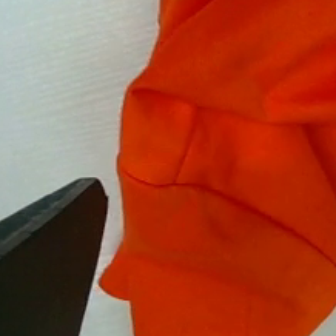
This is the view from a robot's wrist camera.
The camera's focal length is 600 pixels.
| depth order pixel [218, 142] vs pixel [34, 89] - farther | Pixel [34, 89]. |
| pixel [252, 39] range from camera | 0.19 metres. |
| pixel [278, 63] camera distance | 0.19 metres. |
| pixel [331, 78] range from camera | 0.20 metres. |
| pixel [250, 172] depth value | 0.21 metres. |
